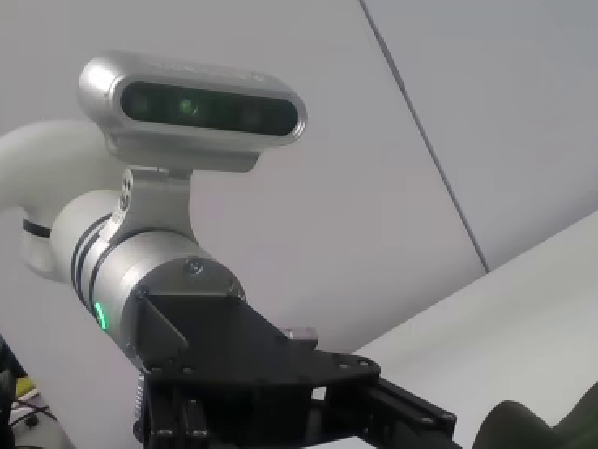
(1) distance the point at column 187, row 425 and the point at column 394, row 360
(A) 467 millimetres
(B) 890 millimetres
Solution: A
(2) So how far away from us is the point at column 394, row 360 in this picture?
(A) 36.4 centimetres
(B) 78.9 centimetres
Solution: B
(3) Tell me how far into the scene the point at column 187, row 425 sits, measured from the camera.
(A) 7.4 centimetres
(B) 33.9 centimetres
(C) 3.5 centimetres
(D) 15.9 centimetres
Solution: B
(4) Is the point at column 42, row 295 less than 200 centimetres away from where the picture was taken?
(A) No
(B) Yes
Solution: B
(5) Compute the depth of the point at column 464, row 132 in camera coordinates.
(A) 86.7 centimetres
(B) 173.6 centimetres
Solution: A
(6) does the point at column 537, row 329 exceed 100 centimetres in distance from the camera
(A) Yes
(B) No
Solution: B
